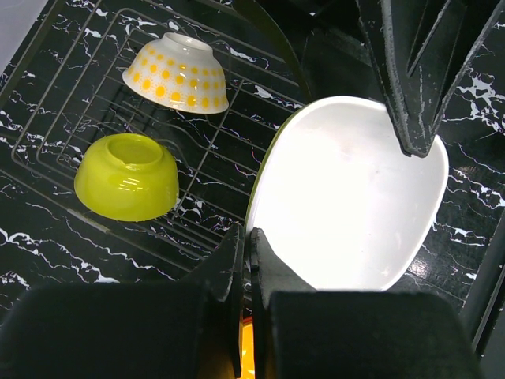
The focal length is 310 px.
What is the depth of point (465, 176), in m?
0.405
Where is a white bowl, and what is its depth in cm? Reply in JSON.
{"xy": [344, 207], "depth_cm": 15.5}
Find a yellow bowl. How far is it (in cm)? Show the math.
Pixel: (127, 181)
Endpoints: (76, 177), (177, 177)
Size in the image = 177 - 76 = 101 px
Real size: about 10.2 cm
Depth = focal length * real size / size in the image = 310 * 10.2 / 101 = 31.3 cm
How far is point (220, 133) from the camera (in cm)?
41.7
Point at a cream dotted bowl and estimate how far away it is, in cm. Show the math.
Pixel: (176, 73)
Endpoints: (137, 56), (224, 89)
Size in the image = sqrt((224 - 137)^2 + (89 - 56)^2) = 93 px
Real size: about 9.7 cm
Depth = focal length * real size / size in the image = 310 * 9.7 / 93 = 32.3 cm
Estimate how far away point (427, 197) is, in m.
0.160
